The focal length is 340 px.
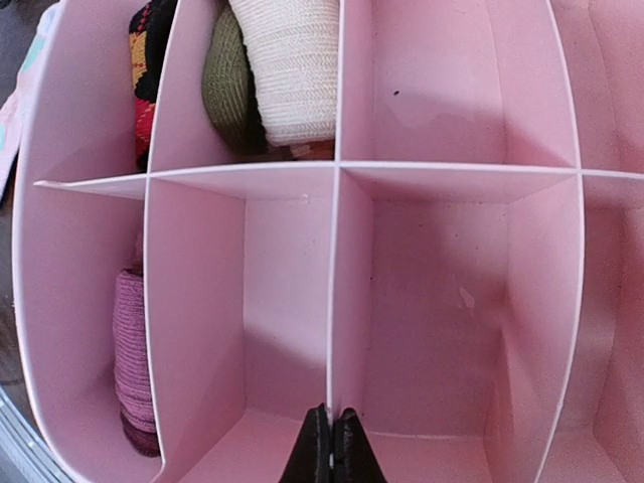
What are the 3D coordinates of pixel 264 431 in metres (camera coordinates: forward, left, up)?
(0.139, 0.029, -0.089)

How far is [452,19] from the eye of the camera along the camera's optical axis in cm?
12.6

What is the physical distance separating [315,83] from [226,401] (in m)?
0.133

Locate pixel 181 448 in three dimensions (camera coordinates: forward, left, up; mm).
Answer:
(102, 54, -77)

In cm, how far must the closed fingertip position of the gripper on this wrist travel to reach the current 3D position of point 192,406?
5.6

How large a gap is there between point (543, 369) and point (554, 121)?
7.3 cm

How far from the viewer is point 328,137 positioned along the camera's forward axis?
0.378 feet

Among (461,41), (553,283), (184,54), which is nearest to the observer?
(553,283)

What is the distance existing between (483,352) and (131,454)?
15.2 centimetres

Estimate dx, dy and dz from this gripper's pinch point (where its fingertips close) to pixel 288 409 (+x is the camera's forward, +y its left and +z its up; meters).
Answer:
(0.056, 0.020, -0.026)

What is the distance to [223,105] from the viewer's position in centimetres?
11.7

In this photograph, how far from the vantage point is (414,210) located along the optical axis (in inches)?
5.18

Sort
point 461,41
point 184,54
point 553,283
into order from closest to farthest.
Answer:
point 553,283 → point 184,54 → point 461,41

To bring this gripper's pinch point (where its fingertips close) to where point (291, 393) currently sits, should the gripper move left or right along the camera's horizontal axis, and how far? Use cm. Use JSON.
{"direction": "left", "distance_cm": 1.8}

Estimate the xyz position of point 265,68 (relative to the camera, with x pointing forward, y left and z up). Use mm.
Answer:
(110, 22, 61)

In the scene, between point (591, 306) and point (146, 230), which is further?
point (591, 306)

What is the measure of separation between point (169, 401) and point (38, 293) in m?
0.068

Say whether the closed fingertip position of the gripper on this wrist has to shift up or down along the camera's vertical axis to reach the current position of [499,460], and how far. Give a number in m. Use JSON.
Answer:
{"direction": "down", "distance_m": 0.031}

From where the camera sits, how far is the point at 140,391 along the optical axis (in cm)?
11.5

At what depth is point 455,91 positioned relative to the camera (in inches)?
4.98

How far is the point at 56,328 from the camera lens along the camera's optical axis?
0.347 feet

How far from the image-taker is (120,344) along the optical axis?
0.118 metres

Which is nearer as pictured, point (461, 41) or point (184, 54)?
point (184, 54)

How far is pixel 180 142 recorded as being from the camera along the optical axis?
0.355 ft

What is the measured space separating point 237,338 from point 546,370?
123 millimetres

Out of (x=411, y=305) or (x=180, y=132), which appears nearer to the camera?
(x=180, y=132)

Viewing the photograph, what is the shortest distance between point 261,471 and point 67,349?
3.75 inches
